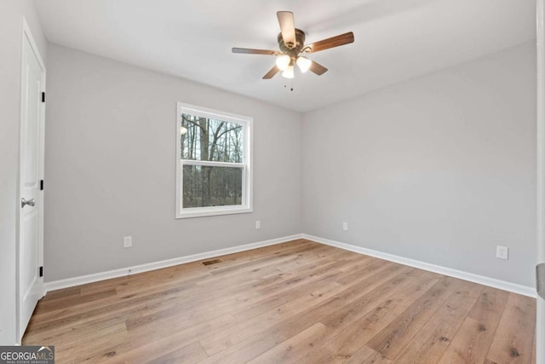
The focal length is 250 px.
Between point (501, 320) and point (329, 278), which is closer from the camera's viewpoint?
point (501, 320)

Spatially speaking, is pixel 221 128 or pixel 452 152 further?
pixel 221 128

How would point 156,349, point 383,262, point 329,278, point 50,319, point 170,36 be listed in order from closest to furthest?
point 156,349 < point 50,319 < point 170,36 < point 329,278 < point 383,262

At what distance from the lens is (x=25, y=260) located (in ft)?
6.21

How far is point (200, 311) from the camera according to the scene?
7.06ft

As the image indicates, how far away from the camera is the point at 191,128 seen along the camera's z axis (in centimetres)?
351

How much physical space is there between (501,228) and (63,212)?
4.48m

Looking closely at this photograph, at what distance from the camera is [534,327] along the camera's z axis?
198 cm

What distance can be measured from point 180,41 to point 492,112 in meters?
3.29

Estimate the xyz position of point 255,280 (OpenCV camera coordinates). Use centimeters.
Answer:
(-19, 108, 279)

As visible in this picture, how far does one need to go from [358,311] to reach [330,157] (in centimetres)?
262

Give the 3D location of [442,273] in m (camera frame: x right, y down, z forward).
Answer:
(2.01, 1.08, 2.98)

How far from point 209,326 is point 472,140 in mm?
3239

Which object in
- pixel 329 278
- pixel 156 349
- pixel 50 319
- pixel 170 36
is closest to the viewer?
pixel 156 349

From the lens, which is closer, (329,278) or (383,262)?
(329,278)

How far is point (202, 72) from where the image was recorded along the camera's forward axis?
10.3 ft

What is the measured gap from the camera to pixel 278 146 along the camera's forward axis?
441 centimetres

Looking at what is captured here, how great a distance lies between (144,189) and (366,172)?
3.04m

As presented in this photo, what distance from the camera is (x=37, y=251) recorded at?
7.50ft

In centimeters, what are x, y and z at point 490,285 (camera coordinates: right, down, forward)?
(230, 108, 265)

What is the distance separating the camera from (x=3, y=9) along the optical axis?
4.57 feet

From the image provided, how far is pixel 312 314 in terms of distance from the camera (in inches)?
83.1

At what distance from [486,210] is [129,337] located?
3.52 metres
